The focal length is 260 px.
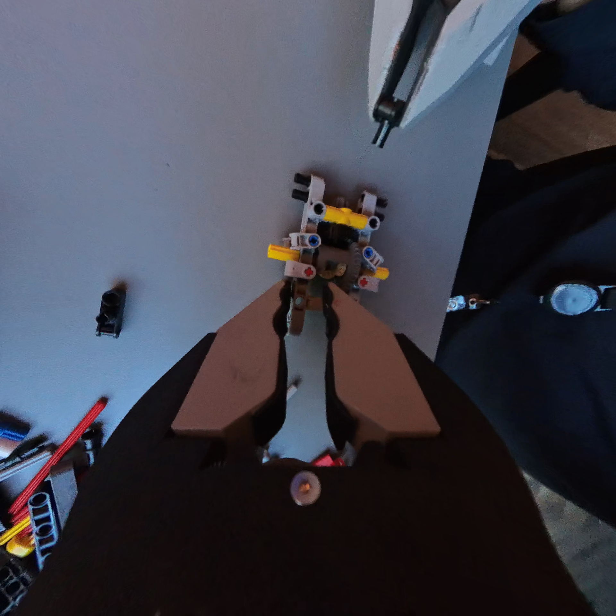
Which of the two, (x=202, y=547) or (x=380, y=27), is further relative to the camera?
(x=380, y=27)

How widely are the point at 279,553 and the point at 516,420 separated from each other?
28.7 centimetres

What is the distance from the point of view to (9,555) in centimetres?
12.3

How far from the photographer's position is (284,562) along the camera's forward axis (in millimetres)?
41

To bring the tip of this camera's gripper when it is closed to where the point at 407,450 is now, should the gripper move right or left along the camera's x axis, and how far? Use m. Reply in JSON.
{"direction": "right", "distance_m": 0.023}

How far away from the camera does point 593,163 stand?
29.1 centimetres

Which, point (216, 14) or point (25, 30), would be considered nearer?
point (25, 30)

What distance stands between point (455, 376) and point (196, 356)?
0.862 ft

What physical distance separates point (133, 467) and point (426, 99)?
138 mm

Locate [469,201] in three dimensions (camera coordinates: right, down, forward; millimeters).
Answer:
(122, -80, 195)

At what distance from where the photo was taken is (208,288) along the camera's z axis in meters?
0.140

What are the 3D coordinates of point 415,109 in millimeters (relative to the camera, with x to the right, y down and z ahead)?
(38, -71, 92)

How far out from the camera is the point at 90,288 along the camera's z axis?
0.121m

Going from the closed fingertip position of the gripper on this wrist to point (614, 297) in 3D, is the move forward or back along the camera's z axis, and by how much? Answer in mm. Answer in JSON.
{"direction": "forward", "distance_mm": 30}

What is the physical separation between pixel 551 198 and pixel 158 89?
0.320 meters

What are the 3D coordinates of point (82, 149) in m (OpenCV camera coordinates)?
(-0.096, -0.068, 0.111)

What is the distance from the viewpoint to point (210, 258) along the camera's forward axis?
13.8 centimetres

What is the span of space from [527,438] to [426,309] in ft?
0.558

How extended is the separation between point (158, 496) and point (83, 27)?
16.9 cm

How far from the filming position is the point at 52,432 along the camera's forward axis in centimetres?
12.6

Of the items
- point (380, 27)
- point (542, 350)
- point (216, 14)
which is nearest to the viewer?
point (380, 27)

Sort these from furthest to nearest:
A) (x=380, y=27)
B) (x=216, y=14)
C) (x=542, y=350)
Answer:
(x=542, y=350)
(x=216, y=14)
(x=380, y=27)

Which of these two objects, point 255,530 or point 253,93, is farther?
point 253,93

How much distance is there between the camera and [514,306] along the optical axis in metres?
0.222

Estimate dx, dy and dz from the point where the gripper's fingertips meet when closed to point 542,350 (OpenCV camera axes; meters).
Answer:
(0.192, 0.049, 0.059)

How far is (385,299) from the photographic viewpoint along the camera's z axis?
0.605 feet

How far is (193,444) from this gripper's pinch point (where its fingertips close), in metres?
0.106
